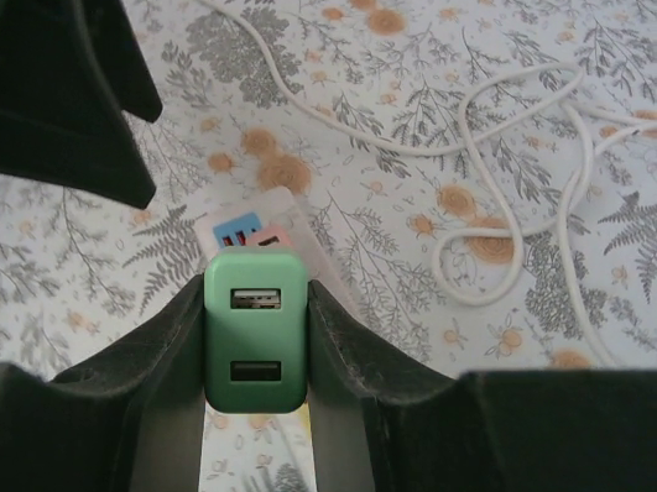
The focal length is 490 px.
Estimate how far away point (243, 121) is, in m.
0.446
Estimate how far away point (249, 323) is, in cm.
11.8
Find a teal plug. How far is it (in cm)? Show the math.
Position in the image: (256, 284)
Edges: (256, 247), (256, 412)
Size in pixels = 412 - 247 = 165 px
Actual size: about 4.0 cm
Distance from the camera = focal length * actual size / size in pixels = 490 * 4.0 / 165 = 11.9 cm
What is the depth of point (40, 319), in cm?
35.9
